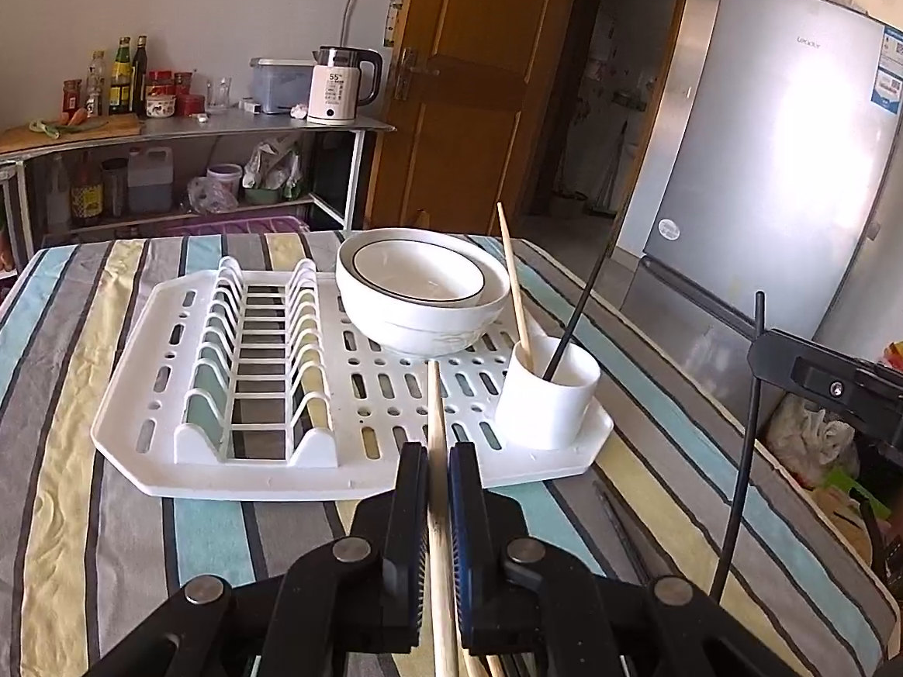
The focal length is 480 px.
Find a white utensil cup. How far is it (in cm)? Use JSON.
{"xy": [534, 414], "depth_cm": 33.5}
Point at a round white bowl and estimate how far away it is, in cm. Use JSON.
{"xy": [414, 271], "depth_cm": 45.4}
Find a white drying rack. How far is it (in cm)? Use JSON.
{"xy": [246, 386], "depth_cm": 34.9}
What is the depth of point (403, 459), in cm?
11.1
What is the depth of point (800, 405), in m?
0.990
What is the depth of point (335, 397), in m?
0.359
